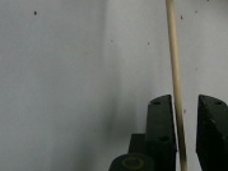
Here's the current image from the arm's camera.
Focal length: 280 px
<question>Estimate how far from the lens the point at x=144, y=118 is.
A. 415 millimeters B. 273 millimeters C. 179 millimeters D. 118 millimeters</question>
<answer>D. 118 millimeters</answer>
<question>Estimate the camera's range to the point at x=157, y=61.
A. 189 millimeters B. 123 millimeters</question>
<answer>B. 123 millimeters</answer>
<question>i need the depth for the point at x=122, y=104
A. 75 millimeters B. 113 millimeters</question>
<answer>B. 113 millimeters</answer>
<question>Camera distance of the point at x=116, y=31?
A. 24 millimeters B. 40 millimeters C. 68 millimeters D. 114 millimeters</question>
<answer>D. 114 millimeters</answer>
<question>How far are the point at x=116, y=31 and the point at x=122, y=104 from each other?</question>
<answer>29 millimeters</answer>
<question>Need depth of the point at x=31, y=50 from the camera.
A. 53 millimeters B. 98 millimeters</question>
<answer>B. 98 millimeters</answer>
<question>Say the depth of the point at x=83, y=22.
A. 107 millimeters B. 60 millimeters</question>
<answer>A. 107 millimeters</answer>
